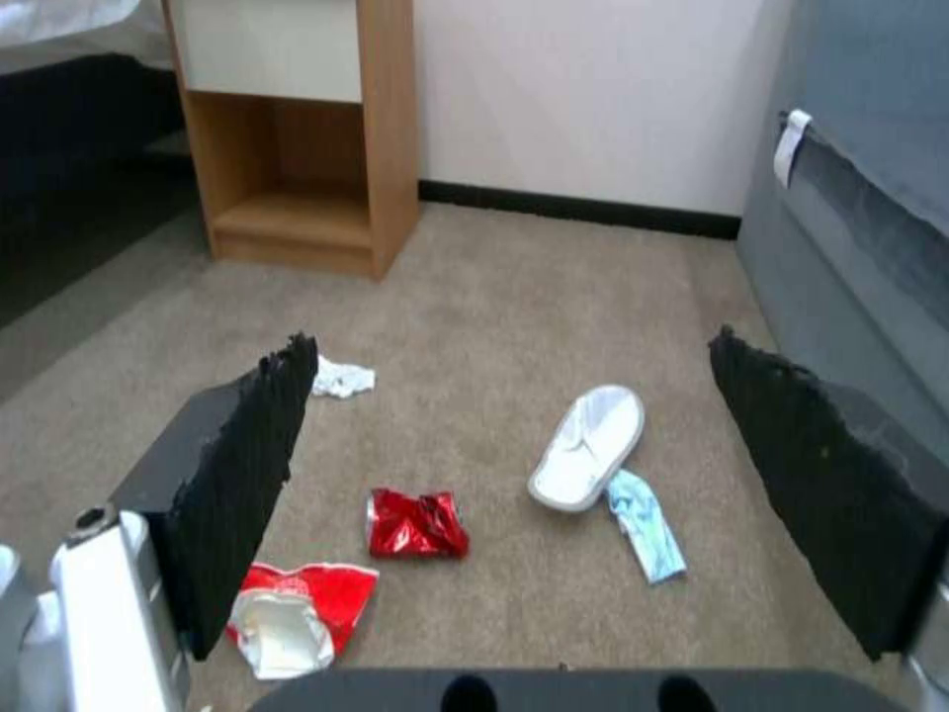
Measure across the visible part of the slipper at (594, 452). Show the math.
Physical size ≈ 9.4 cm
Edge pixels: (557, 427), (618, 468)
Size in pixels = sqrt((618 - 557)^2 + (468 - 427)^2) = 73 px
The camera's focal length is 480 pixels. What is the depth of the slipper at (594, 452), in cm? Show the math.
Depth = focal length * physical size / size in pixels = 480 * 9.4 / 73 = 61.8 cm
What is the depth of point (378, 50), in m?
0.91
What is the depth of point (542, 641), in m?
0.49
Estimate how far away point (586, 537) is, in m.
0.59
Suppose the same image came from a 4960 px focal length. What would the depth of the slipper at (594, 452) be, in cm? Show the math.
Depth = focal length * physical size / size in pixels = 4960 * 9.4 / 73 = 638.7 cm
